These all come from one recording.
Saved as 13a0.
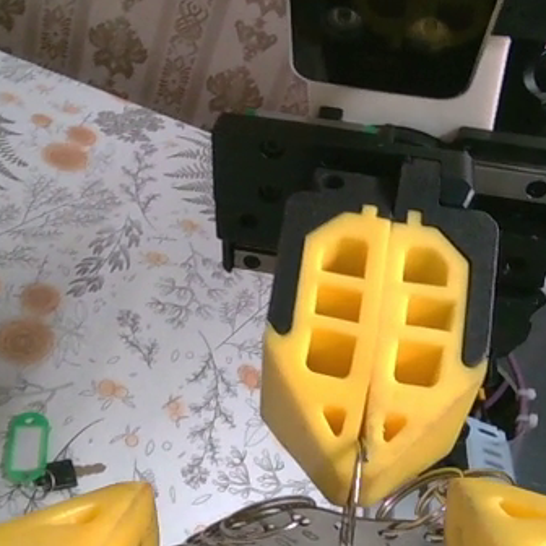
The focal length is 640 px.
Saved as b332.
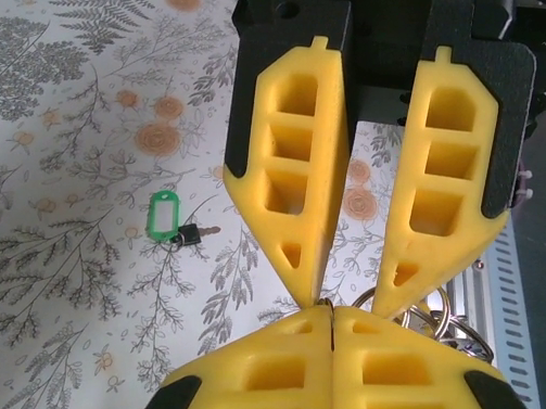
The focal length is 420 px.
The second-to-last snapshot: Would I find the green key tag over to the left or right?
left
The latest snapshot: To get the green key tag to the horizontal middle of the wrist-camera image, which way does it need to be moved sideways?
right
